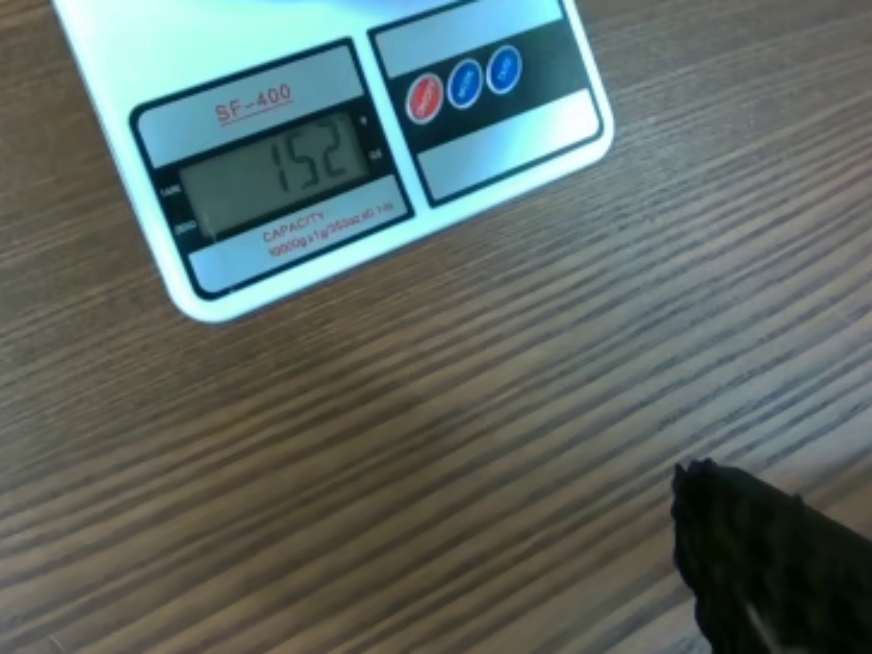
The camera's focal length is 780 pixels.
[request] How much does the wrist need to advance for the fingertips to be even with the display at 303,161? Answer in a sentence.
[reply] Projected onto the approach axis, the distance from the fingertips to the display at 303,161 comes to 134 mm.
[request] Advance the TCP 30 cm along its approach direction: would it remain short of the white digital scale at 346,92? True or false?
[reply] false
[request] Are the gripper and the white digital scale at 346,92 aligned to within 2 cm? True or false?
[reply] true
